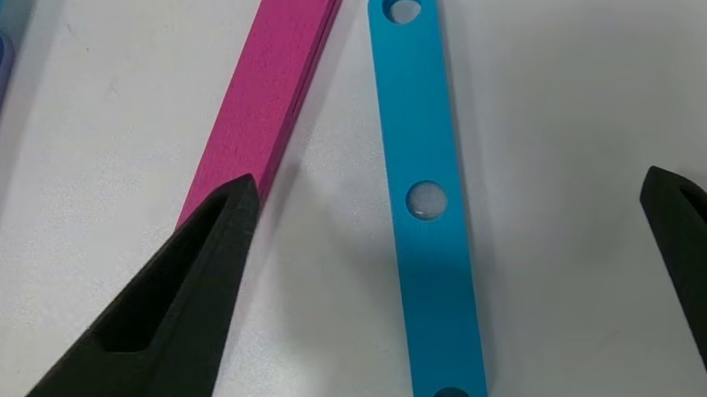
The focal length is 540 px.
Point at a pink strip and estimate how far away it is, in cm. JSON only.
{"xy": [282, 49], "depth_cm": 13.8}
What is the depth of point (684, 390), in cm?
12.9
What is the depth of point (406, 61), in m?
0.14
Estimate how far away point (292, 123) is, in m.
0.14
